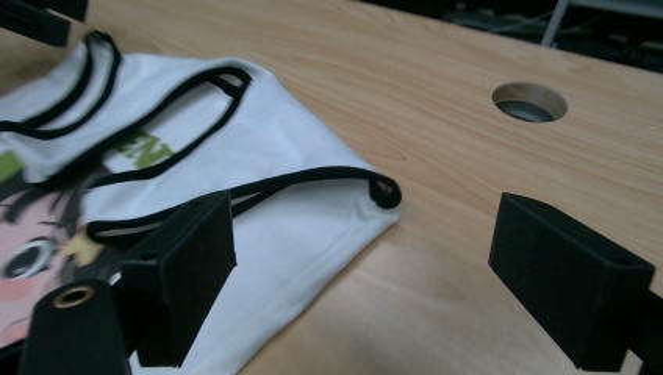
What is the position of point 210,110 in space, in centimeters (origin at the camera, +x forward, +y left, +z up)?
(25.7, 9.1, 5.8)

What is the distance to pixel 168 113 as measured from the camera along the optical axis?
0.853ft

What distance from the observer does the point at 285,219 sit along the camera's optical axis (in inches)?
7.32

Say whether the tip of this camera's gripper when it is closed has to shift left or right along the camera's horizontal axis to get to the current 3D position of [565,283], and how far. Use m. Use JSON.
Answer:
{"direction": "right", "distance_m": 0.042}

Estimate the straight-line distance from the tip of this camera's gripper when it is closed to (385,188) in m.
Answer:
0.06

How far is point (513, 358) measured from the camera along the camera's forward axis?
0.448 feet

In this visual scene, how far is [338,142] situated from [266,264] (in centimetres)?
8.0

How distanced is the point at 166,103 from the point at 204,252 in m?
0.21

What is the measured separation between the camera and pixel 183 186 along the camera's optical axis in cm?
19.1

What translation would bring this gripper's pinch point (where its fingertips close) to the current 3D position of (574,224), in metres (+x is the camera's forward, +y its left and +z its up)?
(-0.034, -0.048, -0.002)

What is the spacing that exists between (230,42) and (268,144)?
18.5cm

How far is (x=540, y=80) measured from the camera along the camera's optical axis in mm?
261

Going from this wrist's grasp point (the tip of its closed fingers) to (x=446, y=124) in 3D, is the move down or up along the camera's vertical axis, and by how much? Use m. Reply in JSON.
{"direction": "up", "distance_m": 0.050}

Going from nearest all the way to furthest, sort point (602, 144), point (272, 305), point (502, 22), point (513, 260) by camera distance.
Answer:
point (513, 260) → point (272, 305) → point (602, 144) → point (502, 22)

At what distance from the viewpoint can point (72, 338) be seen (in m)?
0.05

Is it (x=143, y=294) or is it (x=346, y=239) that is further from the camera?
(x=346, y=239)

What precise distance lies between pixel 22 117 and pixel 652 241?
424 mm

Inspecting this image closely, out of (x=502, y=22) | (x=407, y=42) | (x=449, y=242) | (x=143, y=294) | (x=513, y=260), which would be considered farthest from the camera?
(x=502, y=22)

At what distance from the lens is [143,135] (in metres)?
0.24

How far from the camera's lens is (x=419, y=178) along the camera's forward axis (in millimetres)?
203

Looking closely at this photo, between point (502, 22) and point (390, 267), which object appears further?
point (502, 22)

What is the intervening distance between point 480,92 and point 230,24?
0.27 meters

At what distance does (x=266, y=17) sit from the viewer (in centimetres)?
37.2

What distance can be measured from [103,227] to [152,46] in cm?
25.3

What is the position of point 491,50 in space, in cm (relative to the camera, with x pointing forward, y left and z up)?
(29.4, -14.0, 11.9)

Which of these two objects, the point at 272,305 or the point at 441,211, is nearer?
the point at 272,305

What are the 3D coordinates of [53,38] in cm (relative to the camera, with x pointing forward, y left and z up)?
(26.3, 21.6, 11.6)
